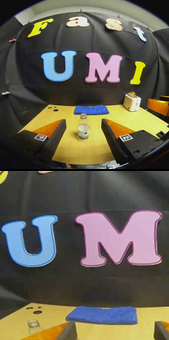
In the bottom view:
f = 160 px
real distance point (30,252) to point (27,251)	1.7 cm
measured depth of point (30,252)	76.2 cm
point (85,252) observed depth	70.4 cm
Distance (point (156,241), point (33,274))	62.7 cm
point (27,251) camera depth	76.1 cm
point (150,301) camera range	69.3 cm
depth at point (97,251)	69.0 cm
